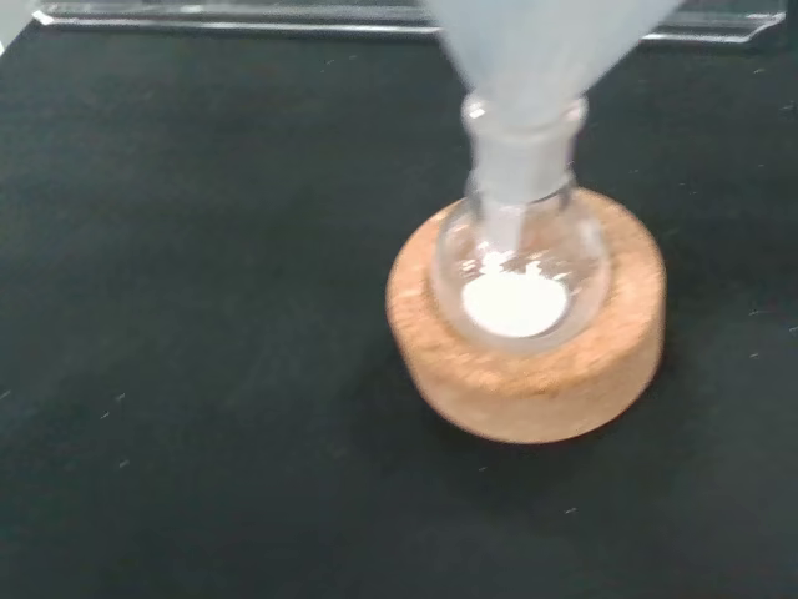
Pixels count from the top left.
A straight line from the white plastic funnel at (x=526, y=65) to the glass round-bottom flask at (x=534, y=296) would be 0.08 meters long.
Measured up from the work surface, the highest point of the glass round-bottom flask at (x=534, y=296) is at 0.06 meters.
